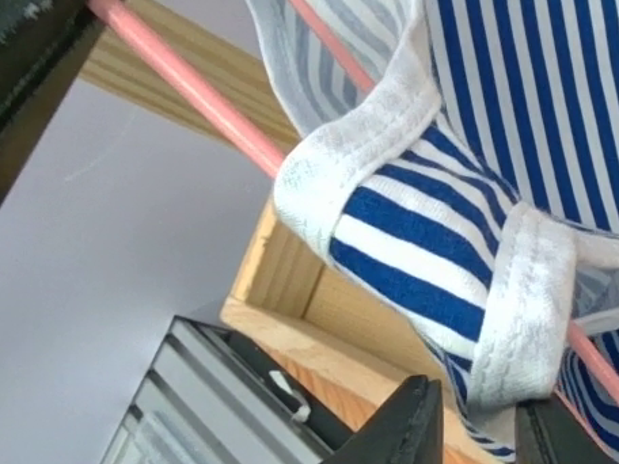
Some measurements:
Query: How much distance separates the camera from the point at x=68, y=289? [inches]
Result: 24.0 in.
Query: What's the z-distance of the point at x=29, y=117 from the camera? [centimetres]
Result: 15.1 cm.
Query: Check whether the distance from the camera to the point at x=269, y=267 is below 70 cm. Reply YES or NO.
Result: YES.
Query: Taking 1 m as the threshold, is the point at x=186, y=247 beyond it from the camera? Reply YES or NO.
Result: NO.
